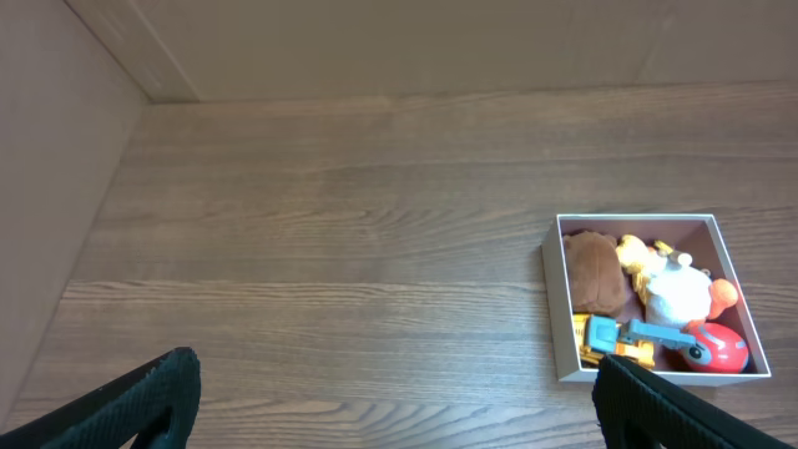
* **camera-to-brown plush distance:** 0.479 metres
* **lateral gap from the jaws to the brown plush:** right: 0.231 metres
